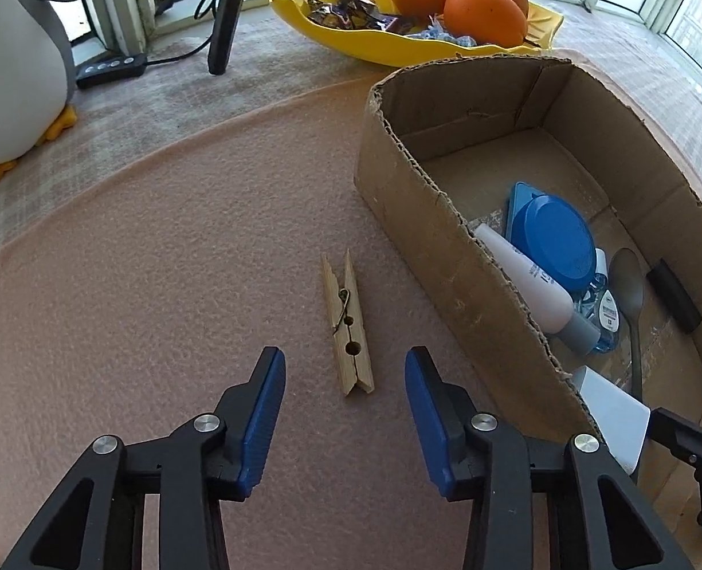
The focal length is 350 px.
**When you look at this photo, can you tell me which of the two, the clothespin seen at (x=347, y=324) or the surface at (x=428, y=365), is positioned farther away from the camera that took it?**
The clothespin seen at (x=347, y=324)

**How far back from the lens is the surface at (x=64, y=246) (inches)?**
5.7 in

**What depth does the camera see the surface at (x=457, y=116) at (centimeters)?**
16.6 cm

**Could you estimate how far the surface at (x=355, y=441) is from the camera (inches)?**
5.0 in

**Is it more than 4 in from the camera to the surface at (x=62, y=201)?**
Yes

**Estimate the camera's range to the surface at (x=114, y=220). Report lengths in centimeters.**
15.4 cm

